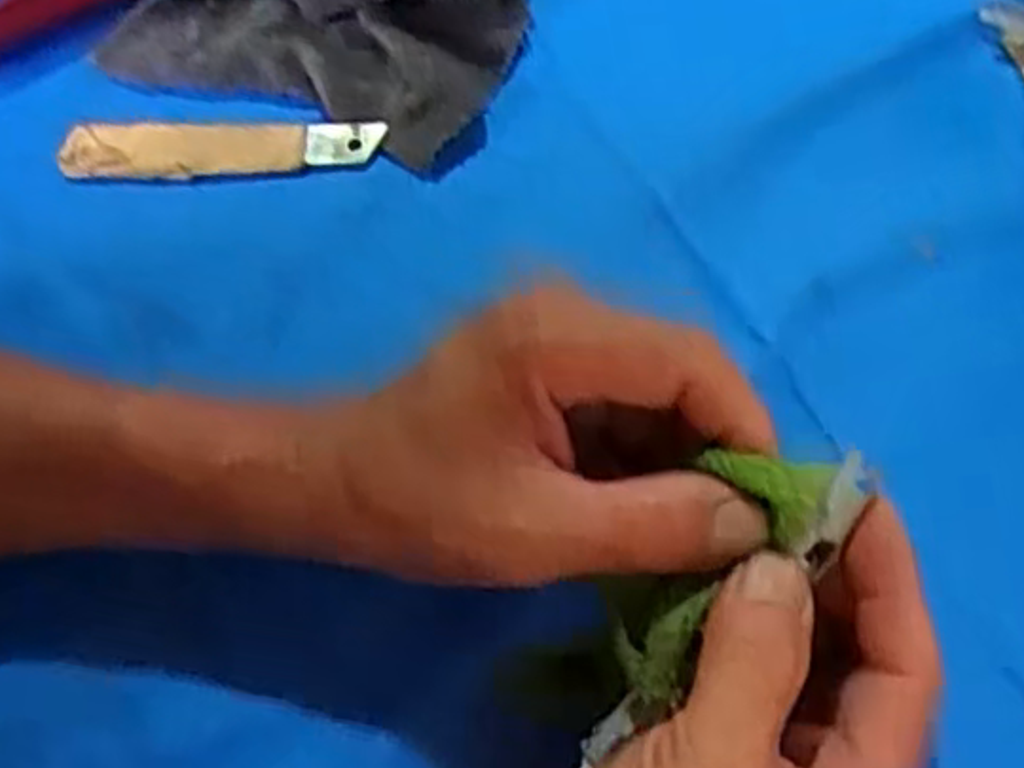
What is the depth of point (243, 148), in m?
0.47
